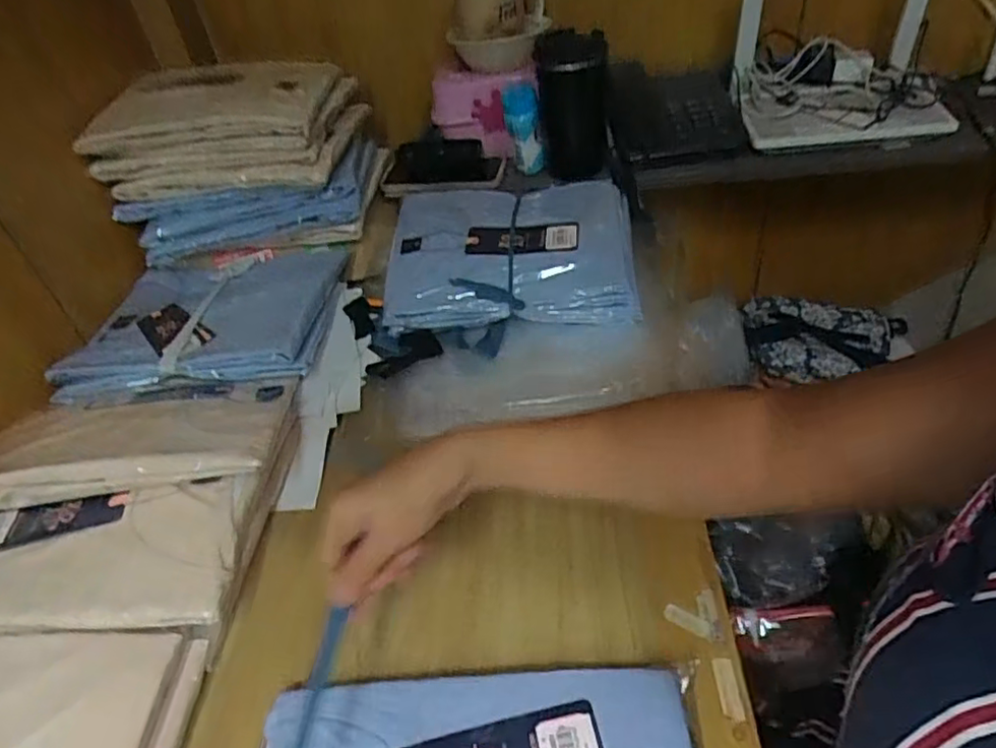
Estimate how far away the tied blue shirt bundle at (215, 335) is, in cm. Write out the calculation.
Opposite edges: (45, 372), (323, 338)
True span: about 30.4 cm
Span in the image = sqrt((323 - 45)^2 + (372 - 338)^2) = 280 px
Focal length: about 640 px
Depth = focal length * true span / span in the image = 640 * 30.4 / 280 = 69.5 cm
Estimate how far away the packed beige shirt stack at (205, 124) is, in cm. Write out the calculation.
Opposite edges: (73, 141), (370, 113)
True span: about 35.2 cm
Span in the image = sqrt((370 - 73)^2 + (141 - 113)^2) = 298 px
Depth = focal length * true span / span in the image = 640 * 35.2 / 298 = 75.6 cm
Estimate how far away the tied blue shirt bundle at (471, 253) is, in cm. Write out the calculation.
Opposite edges: (388, 263), (634, 253)
True span: about 27.3 cm
Span in the image = sqrt((634 - 388)^2 + (263 - 253)^2) = 246 px
Depth = focal length * true span / span in the image = 640 * 27.3 / 246 = 71.0 cm
